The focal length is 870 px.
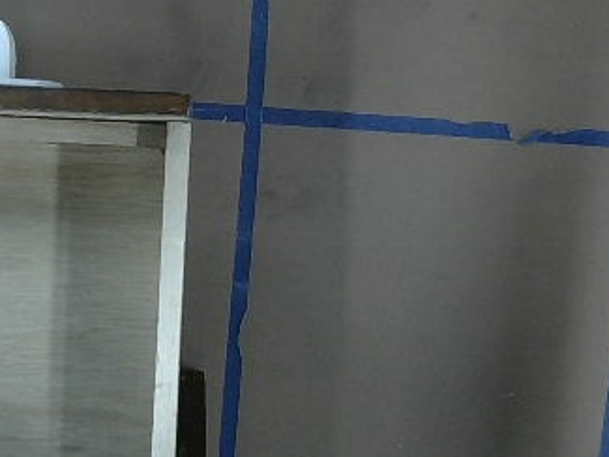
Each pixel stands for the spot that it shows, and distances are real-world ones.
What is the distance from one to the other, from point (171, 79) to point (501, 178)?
8.09 inches

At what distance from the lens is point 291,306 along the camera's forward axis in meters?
0.532

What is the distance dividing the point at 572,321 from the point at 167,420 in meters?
0.294

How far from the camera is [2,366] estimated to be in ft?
1.297

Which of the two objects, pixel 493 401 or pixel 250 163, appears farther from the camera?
pixel 493 401

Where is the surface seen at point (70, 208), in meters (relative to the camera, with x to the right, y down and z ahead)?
(-0.107, -0.009, 0.391)

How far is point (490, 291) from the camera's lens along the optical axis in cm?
54.4

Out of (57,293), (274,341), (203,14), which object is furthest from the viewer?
(274,341)

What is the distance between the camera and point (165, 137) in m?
0.362

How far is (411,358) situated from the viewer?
54.7 centimetres

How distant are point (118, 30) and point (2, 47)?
14.6cm

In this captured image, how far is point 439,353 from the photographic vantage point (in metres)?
0.548

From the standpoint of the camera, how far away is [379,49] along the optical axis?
50.8cm

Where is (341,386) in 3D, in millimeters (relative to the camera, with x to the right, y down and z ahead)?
(22, 97, 545)

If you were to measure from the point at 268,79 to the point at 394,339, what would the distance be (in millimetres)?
176

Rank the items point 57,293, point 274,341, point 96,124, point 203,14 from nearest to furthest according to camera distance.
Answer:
point 96,124 < point 57,293 < point 203,14 < point 274,341

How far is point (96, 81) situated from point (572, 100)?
0.282 meters

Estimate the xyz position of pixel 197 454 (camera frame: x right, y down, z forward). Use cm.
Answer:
(-5.1, 10.7, 41.8)

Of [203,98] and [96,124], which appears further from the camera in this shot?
[203,98]

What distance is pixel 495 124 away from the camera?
524 mm

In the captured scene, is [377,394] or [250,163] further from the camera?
[377,394]

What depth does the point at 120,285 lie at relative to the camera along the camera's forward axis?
0.397 m

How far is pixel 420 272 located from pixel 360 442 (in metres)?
0.113
